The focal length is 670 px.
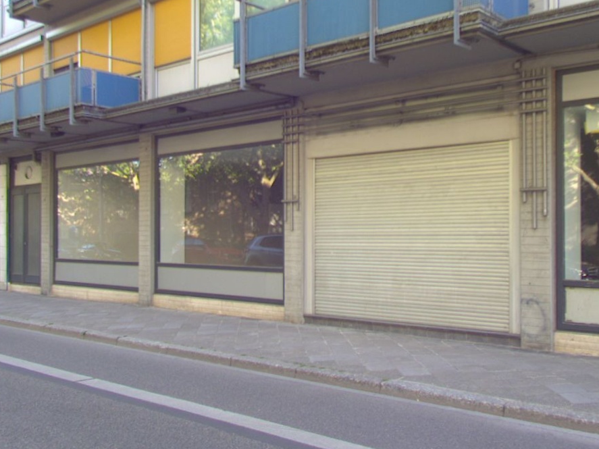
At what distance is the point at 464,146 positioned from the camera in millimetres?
9056

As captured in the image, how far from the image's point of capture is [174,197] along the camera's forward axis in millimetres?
13797

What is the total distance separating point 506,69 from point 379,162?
2.22m

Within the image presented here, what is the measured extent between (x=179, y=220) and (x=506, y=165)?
7356 millimetres

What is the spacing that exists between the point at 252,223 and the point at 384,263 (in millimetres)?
11618

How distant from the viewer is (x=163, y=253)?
13.5 metres

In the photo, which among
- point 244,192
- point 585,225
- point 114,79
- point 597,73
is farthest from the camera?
point 244,192

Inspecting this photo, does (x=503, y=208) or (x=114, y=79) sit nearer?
(x=503, y=208)

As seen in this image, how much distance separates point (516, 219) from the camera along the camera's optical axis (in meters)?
8.50

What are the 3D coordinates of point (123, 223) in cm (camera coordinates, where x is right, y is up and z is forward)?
(-458, 2, 1757)

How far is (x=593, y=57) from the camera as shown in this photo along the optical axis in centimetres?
788

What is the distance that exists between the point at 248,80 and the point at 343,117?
157 centimetres

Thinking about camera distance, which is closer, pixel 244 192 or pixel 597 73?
pixel 597 73

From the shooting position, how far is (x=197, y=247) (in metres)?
19.4

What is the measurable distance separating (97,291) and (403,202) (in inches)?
313

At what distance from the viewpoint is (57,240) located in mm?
16085

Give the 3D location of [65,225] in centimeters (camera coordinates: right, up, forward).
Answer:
(-569, -2, 1632)

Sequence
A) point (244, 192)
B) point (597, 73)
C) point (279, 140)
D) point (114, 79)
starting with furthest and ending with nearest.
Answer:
point (244, 192) → point (114, 79) → point (279, 140) → point (597, 73)

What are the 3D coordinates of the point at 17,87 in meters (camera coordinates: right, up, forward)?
(-7.30, 3.44, 17.35)

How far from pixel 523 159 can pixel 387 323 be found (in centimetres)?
296

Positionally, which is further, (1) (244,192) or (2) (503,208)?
(1) (244,192)

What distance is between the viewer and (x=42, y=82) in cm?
1639

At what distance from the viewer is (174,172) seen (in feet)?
45.3
